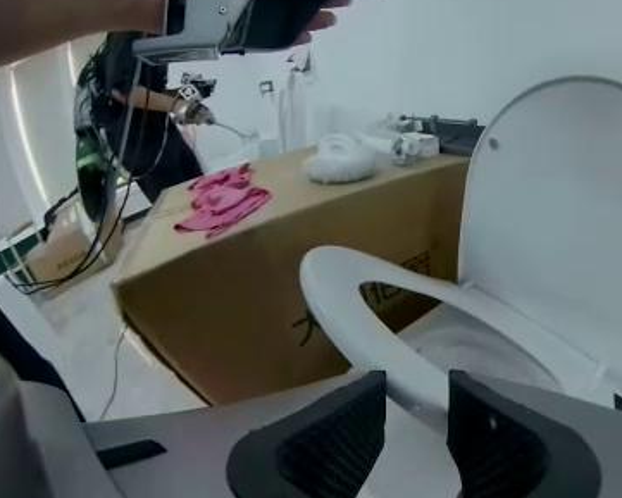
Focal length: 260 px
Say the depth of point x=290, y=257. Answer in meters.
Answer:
Approx. 0.43 m
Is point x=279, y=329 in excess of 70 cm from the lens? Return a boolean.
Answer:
False
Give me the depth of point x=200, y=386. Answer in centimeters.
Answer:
Approx. 47 cm
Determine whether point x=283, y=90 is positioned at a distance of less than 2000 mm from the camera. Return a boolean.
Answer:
True
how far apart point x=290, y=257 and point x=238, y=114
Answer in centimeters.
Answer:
Approx. 307 cm
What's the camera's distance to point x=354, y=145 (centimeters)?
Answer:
Approx. 50 cm
